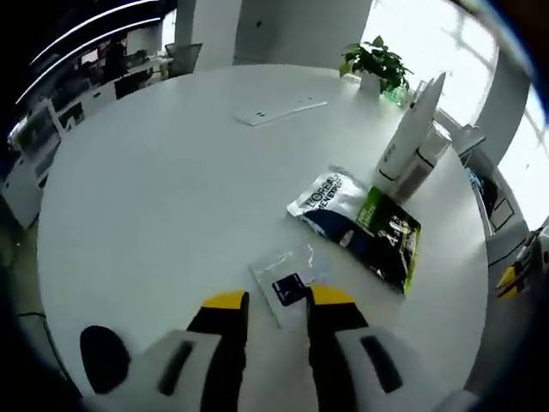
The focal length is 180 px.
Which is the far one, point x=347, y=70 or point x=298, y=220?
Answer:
point x=347, y=70
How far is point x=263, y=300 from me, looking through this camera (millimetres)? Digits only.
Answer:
127
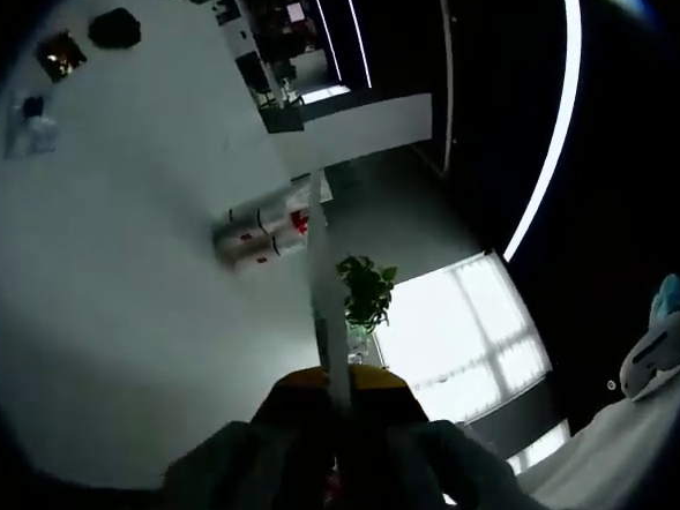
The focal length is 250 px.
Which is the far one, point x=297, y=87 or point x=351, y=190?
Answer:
point x=297, y=87
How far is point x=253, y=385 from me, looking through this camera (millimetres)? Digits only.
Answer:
292
